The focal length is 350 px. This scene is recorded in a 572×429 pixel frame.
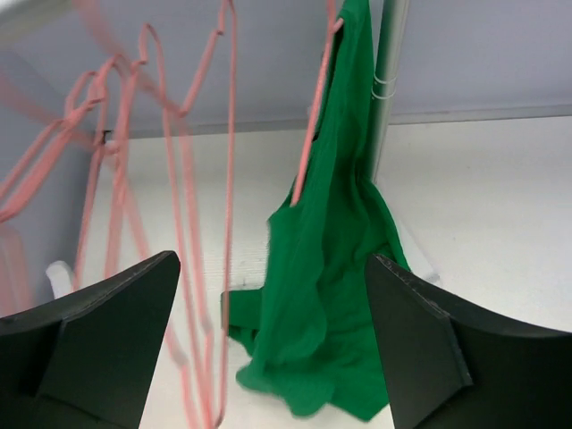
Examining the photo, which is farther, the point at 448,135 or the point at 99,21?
the point at 448,135

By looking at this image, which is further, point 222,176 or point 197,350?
point 222,176

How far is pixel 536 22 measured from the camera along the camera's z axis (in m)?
0.471

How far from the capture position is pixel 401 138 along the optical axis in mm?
614

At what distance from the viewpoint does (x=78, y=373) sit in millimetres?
80

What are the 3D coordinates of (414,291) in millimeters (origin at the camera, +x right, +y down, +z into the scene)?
(37, 20, 97)

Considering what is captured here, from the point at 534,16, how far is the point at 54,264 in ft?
2.617

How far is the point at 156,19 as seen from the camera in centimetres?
48.0

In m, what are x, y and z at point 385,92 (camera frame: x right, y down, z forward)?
(0.100, -0.123, 0.337)

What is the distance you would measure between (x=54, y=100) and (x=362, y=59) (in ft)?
1.788

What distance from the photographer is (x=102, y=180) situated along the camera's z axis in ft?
2.140

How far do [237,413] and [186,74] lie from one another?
0.527m

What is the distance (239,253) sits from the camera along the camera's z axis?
0.571 meters

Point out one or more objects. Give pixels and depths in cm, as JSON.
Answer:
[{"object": "rack post", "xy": [386, 80], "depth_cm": 32.4}]

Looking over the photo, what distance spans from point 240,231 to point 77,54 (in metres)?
0.373

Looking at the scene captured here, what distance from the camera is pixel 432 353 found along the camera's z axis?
0.266ft

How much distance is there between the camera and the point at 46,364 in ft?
0.229

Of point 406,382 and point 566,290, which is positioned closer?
point 406,382
